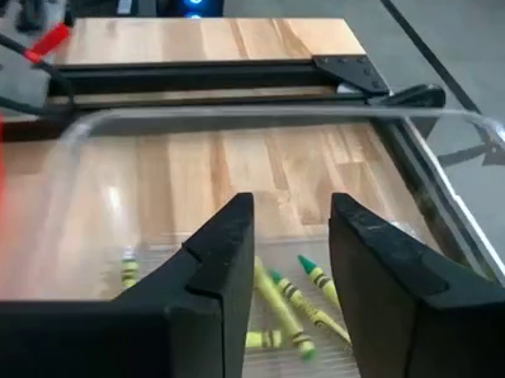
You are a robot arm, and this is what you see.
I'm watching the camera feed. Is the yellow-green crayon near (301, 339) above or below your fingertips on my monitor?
below
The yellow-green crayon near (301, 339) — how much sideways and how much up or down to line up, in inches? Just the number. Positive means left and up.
(-0.5, -5.2)
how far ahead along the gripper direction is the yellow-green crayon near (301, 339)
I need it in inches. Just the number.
3.4
